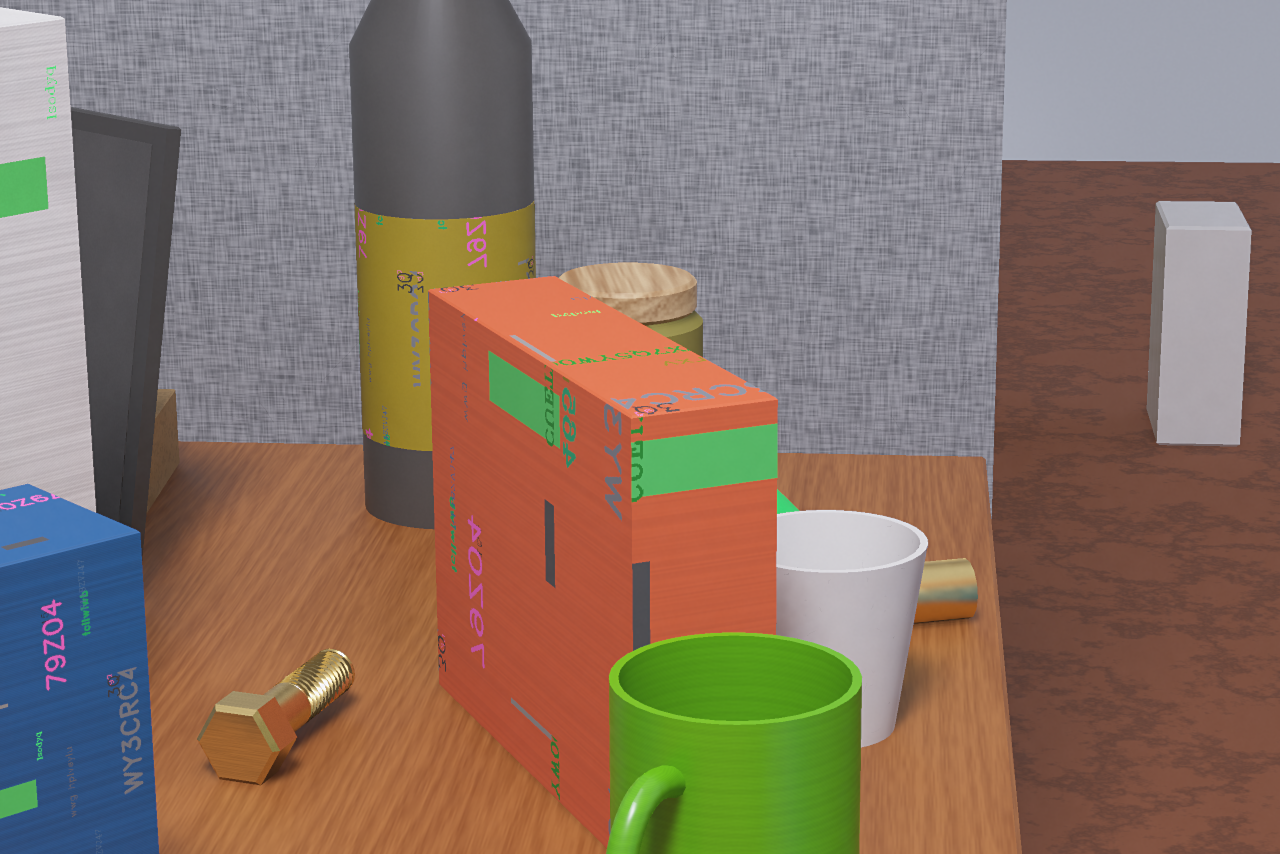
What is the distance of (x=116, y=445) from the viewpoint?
50.68 inches

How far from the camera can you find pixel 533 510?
1062 millimetres

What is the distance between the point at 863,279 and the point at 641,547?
69.4 cm

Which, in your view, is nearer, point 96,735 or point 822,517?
point 96,735

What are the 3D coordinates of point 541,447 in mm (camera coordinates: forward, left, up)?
(1046, 36, -8)

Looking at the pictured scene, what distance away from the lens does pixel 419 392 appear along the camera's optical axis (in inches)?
54.10

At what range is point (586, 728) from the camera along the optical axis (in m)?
1.038

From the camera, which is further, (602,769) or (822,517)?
(822,517)

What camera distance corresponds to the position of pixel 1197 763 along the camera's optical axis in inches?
107.07

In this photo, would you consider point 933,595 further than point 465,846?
Yes

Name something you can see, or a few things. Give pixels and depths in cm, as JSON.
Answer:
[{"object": "box", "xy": [584, 514], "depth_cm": 101.4}]

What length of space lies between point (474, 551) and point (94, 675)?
0.951 feet

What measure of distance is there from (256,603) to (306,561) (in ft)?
0.199

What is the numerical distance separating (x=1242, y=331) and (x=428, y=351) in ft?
8.134

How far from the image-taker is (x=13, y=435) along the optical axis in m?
1.055

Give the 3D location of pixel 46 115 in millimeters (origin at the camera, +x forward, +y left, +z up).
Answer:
(1039, 217, 114)

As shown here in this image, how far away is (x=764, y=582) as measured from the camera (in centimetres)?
100.2

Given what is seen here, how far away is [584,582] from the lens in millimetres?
1022
